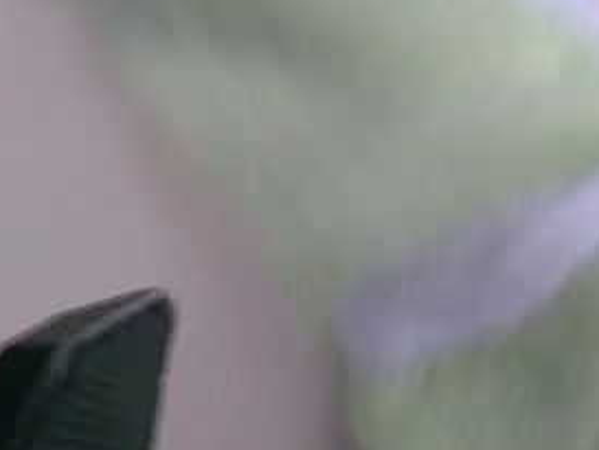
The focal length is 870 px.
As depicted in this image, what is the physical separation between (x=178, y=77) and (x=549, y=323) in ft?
0.372

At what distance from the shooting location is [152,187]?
7.79 inches

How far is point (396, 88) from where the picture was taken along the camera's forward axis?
209mm

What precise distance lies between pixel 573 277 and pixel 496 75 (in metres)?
0.063

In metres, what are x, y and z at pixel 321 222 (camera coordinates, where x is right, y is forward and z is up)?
(0.005, 0.184, 0.000)

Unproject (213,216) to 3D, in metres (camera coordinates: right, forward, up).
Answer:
(-0.018, 0.190, 0.002)

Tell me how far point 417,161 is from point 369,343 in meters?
0.049

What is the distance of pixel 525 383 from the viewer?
15.2 cm

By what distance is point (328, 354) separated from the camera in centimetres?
16.1

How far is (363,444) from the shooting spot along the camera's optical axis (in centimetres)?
14.8

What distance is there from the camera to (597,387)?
14.9 cm

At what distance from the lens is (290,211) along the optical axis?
0.614 ft

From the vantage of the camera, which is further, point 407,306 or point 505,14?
point 505,14

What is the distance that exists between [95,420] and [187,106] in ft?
0.468

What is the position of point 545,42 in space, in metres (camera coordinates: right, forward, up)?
(0.062, 0.213, 0.046)

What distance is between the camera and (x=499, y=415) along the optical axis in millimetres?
148

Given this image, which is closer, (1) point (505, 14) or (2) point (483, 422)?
(2) point (483, 422)

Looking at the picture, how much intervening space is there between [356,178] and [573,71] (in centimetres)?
6.2

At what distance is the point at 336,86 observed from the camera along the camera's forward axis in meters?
0.212

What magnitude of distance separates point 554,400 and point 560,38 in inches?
4.10
